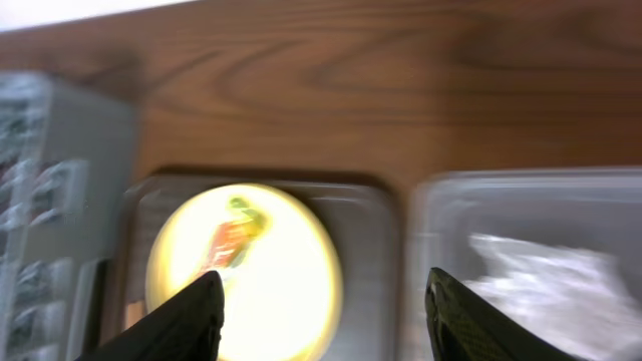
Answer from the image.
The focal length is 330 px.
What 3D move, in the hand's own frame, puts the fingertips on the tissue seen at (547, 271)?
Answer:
right 15.8 centimeters, down 7.9 centimeters, forward 10.5 centimeters
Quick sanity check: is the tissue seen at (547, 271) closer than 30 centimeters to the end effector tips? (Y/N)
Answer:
Y
